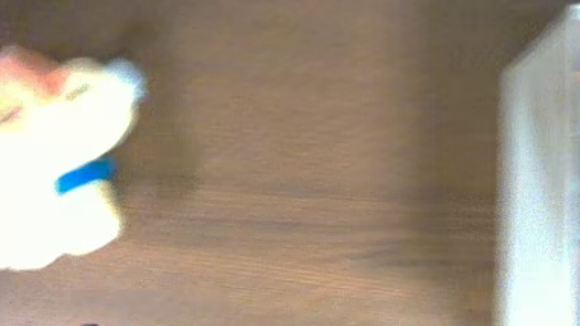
### How much distance lies between the spot at [391, 172] and the spot at [414, 38], point to point? (in mm)
88 mm.

### How much distance lies between the spot at [44, 253] and the spot at [356, 274], point to point? (in mm)
166 mm.

### How much distance lies between the spot at [382, 210] and the spot at [286, 313], point to point? (in mm)
82 mm.

### is the camera less than 410 mm away from the spot at [391, 172]
(yes/no)
Yes.

